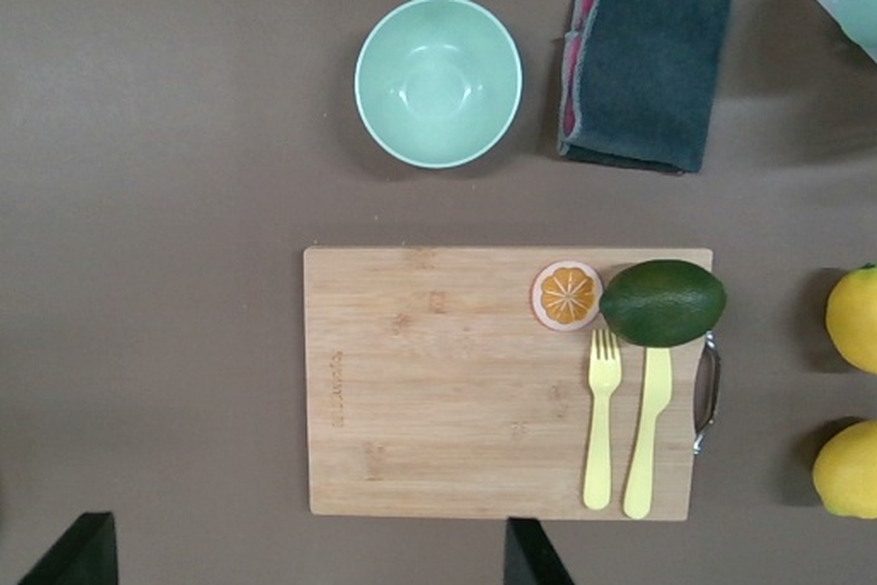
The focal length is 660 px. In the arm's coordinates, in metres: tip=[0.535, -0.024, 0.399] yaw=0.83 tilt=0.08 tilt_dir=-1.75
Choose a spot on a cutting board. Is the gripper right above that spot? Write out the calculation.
Cutting board: pixel (449, 405)
Spot straight below the gripper: (377, 288)
Offset right in the image ≈ 0.061 m
Offset up in the image ≈ -0.101 m
Image right, in the arm's axes = (cos(yaw), sin(yaw)) = (cos(0.83), sin(0.83)) = (0.675, 0.738)
Image up, in the arm's axes = (-sin(yaw), cos(yaw)) = (-0.738, 0.675)
Move = offset right · image right + offset up · image up = 0.061 · (0.675, 0.738) + (-0.101) · (-0.738, 0.675) = (0.116, -0.023) m
Target = tip + move = (0.535, -0.024) + (0.116, -0.023) = (0.651, -0.047) m
Distance to move = √(0.116² + (-0.023)²) = 0.118 m
Lined up (within 0.02 m)? 0.118 ≥ 0.02, so no
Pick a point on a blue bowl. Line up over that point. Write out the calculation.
Blue bowl: pixel (437, 63)
Spot straight below the gripper: (377, 288)
Offset right in the image ≈ 0.049 m
Offset up in the image ≈ 0.179 m
Image right, in the arm's axes = (cos(yaw), sin(yaw)) = (cos(0.83), sin(0.83)) = (0.675, 0.738)
Image up, in the arm's axes = (-sin(yaw), cos(yaw)) = (-0.738, 0.675)
Move = offset right · image right + offset up · image up = 0.049 · (0.675, 0.738) + 0.179 · (-0.738, 0.675) = (-0.099, 0.157) m
Target = tip + move = (0.535, -0.024) + (-0.099, 0.157) = (0.436, 0.133) m
Distance to move = √((-0.099)² + 0.157²) = 0.186 m
Lined up before the move (within 0.02 m)? 0.186 ≥ 0.02, so no
